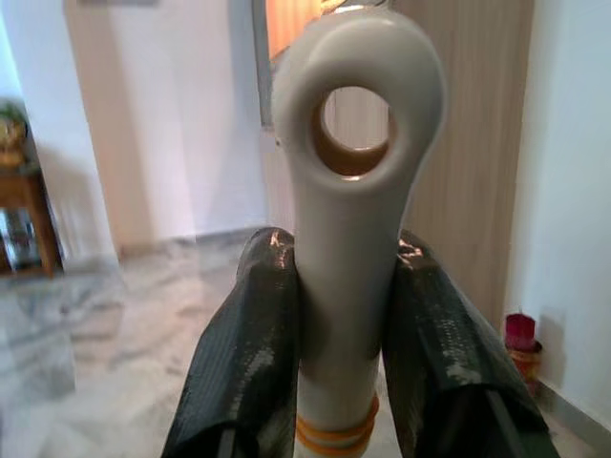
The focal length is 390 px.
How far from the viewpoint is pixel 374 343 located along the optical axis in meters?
0.083

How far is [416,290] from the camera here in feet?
0.224

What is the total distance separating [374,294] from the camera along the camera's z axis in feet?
0.244

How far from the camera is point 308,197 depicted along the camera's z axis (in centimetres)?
6.9

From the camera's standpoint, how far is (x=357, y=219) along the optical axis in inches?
2.55

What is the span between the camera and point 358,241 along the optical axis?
6.7 cm

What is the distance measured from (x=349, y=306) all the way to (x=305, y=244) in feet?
0.049

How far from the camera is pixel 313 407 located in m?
0.091

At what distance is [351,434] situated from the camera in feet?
0.321

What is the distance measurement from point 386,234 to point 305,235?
0.015m

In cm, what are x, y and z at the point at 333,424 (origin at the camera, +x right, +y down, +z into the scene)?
(0.6, 4.7, 9.3)

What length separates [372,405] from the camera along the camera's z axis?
0.325 ft

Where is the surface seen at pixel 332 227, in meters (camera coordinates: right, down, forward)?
(0.004, 0.000, 0.067)

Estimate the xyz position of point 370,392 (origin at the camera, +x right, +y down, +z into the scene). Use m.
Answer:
(0.015, 0.040, 0.095)
